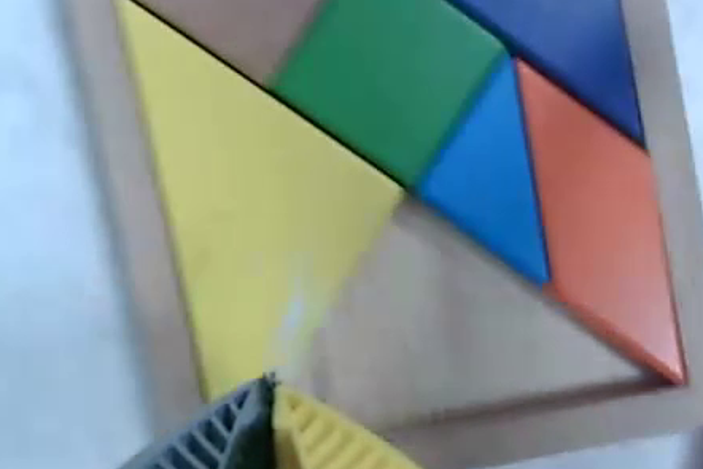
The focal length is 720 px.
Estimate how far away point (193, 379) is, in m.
0.140
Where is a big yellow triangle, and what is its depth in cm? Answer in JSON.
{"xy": [275, 212], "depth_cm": 13.6}
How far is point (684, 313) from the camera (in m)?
0.140
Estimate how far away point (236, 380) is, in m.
0.139
